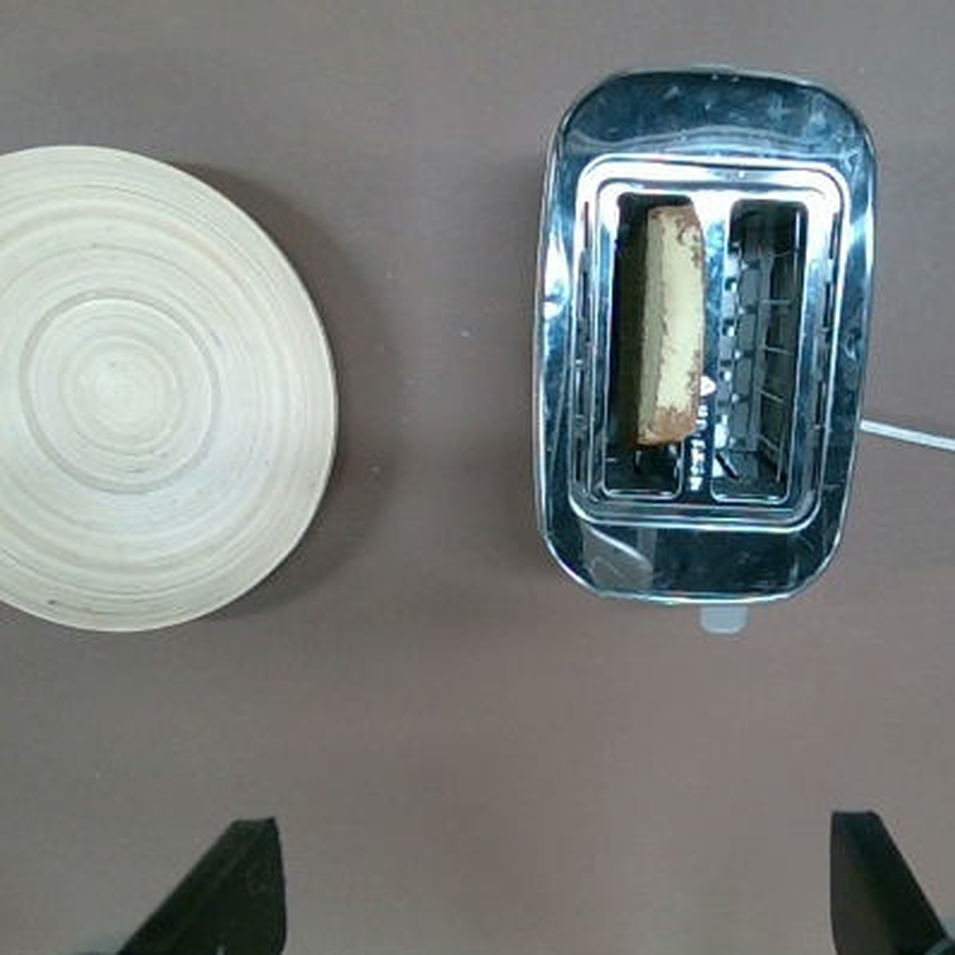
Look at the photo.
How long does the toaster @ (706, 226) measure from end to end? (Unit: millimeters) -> 249 mm
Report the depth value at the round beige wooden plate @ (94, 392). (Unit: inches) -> 23.7 in
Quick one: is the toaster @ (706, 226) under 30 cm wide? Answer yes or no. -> Yes
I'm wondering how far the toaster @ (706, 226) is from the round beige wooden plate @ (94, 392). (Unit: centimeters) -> 42.5 cm
